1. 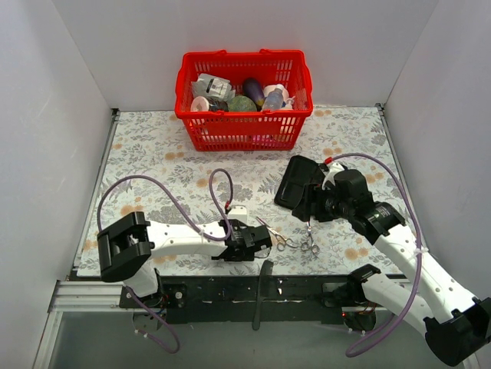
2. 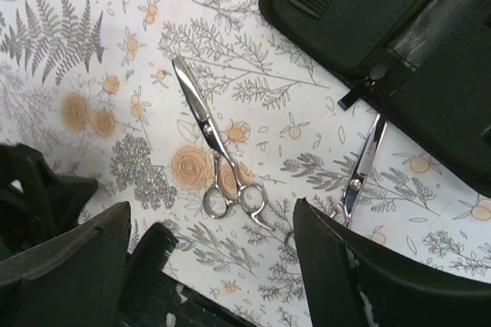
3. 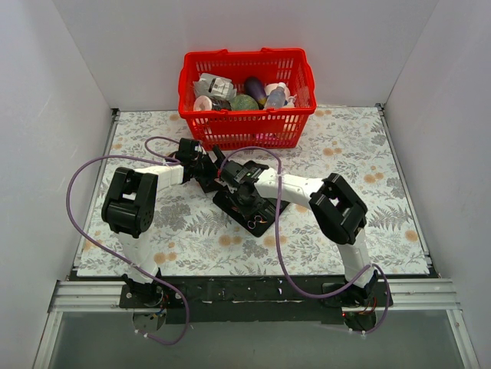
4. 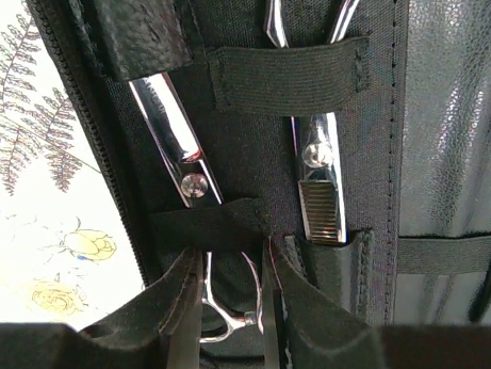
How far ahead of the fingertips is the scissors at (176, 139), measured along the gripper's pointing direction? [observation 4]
0.7 centimeters.
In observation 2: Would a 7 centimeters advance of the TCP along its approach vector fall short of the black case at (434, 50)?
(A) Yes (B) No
A
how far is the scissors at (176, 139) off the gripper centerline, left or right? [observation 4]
Left by 1.6 centimeters.
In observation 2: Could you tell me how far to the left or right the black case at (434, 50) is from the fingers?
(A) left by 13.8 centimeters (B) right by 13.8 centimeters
B
